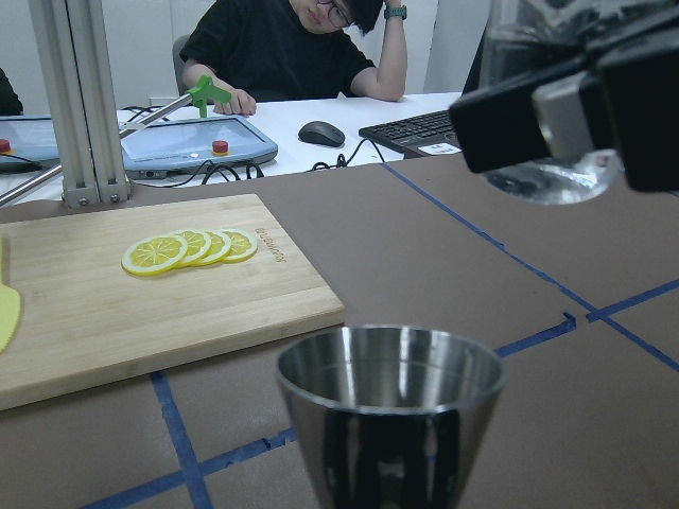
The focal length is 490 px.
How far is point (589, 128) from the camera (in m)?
0.106
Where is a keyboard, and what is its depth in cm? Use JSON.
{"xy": [430, 127], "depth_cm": 122.9}
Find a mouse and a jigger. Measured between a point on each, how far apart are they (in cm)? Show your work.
Mouse: at (319, 133), depth ≈ 109.6 cm
Jigger: at (414, 434), depth ≈ 10.4 cm
Offset in the image plane ≈ 31.9 cm
Depth offset = 109.6 - 10.4 = 99.2 cm
Distance = √(offset in the image plane² + depth offset²) = √(31.9² + 99.2²) = 104.2 cm
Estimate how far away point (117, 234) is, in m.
0.486
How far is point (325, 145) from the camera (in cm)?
110.0
